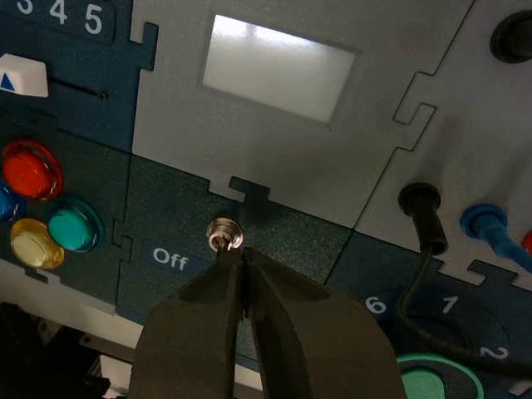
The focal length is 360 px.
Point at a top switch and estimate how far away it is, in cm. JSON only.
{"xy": [224, 236], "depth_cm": 15.6}
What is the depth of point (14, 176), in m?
0.168
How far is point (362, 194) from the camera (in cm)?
13.6
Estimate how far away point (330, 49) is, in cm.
11.7
